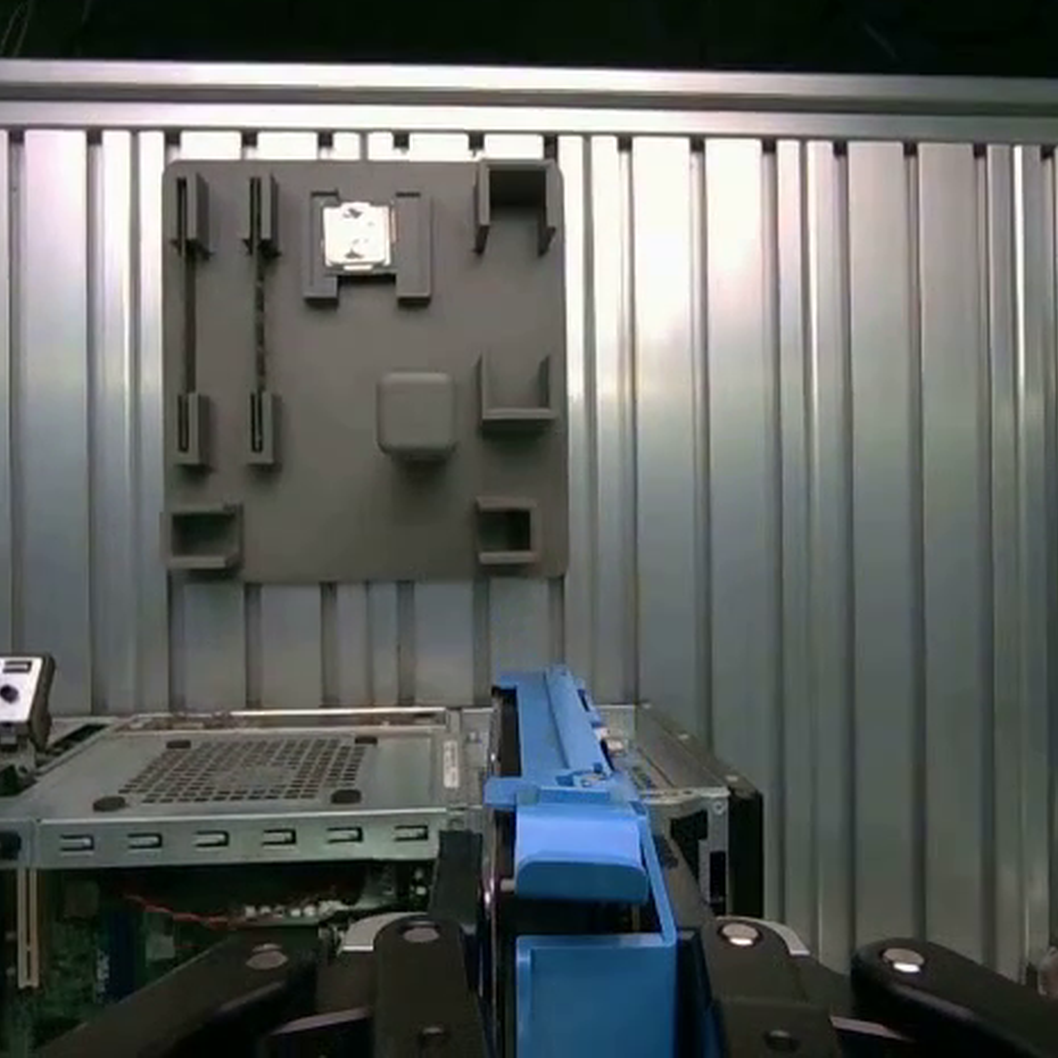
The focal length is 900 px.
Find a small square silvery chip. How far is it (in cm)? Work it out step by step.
Location: (356, 226)
Endpoints: (324, 237), (390, 237)
Size in pixels = 390 - 324 = 66 px
Physical size ≈ 3.3 cm
Distance = focal length * physical size / size in pixels = 900 * 3.3 / 66 = 45.0 cm
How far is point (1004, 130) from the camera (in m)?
0.490
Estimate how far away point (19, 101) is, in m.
0.465
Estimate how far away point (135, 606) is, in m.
0.463
